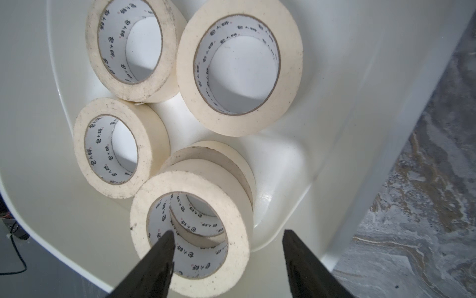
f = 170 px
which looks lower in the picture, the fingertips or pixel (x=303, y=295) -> Pixel (x=303, y=295) is lower in the picture.
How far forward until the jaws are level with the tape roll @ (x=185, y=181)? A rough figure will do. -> The tape roll @ (x=185, y=181): 5 cm.
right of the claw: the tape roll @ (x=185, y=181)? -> no
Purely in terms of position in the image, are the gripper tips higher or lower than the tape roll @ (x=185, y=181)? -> In the image, the gripper tips appear lower than the tape roll @ (x=185, y=181).
